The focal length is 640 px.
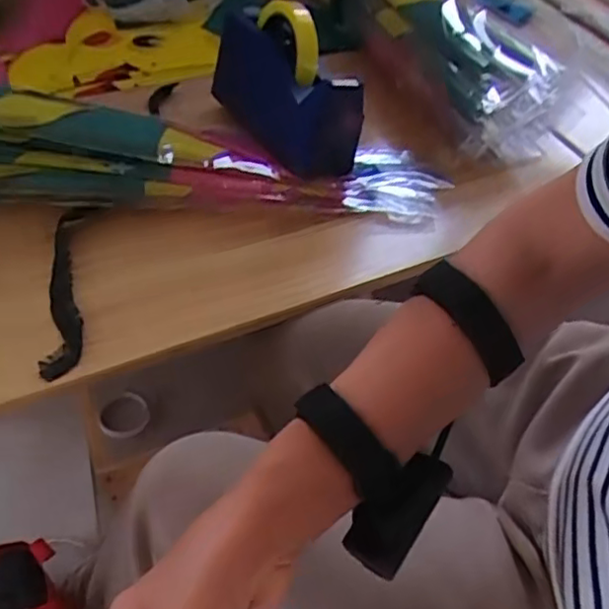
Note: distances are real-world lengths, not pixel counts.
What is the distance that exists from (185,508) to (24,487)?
61.7cm

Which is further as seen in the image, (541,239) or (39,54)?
(39,54)

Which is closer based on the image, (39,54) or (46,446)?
(39,54)

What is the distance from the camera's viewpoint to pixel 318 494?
32.0cm

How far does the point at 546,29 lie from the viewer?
0.913 metres

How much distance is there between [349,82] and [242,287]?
0.725 ft

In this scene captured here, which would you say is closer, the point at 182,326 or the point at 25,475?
the point at 182,326

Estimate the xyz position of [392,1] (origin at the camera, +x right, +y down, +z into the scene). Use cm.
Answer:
(10.7, -36.7, 79.0)

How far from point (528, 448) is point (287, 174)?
1.160 feet

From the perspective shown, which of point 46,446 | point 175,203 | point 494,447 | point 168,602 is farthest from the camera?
point 46,446

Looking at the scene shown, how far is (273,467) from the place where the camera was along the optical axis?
1.029 feet

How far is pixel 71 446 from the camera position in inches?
39.22

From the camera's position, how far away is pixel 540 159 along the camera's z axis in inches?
29.58

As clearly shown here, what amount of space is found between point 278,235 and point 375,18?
1.161 feet

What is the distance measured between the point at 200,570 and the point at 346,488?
0.268ft

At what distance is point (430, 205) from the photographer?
672 mm

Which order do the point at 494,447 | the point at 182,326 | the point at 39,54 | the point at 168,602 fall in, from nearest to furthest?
1. the point at 168,602
2. the point at 494,447
3. the point at 182,326
4. the point at 39,54

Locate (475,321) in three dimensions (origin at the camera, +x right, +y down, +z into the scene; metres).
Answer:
(0.092, 0.009, 0.347)

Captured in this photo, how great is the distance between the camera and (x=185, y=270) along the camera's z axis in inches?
23.93

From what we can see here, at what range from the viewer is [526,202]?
0.340 meters

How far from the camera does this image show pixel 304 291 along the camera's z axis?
0.604m

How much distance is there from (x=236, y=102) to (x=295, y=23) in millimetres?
140

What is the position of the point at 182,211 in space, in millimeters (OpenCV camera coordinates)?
(-121, -91, 636)
